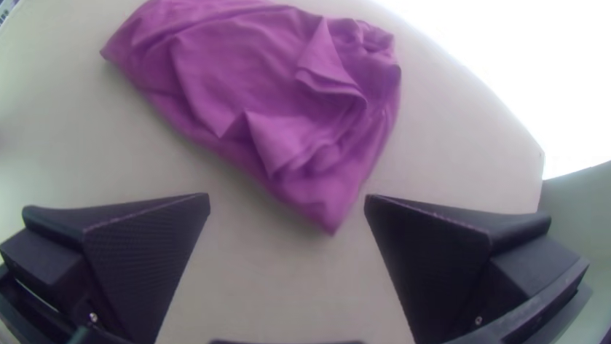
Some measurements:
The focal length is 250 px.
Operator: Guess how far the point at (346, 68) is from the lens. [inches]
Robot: 9.1 inches
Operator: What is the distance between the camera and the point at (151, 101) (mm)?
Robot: 221 millimetres
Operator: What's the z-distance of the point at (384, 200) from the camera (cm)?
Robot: 9.1 centimetres
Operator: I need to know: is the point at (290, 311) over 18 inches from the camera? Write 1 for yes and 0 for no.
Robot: 0
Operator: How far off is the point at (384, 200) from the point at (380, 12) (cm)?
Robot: 30.9 centimetres
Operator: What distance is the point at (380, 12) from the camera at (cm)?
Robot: 28.4 centimetres
